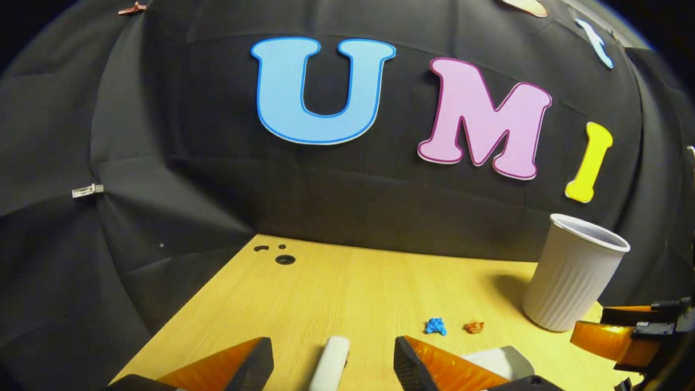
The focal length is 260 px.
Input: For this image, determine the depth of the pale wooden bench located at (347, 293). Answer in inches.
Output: approximately 20.2 inches
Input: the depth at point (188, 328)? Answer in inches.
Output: approximately 13.1 inches
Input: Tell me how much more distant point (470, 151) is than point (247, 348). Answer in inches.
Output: approximately 18.4 inches
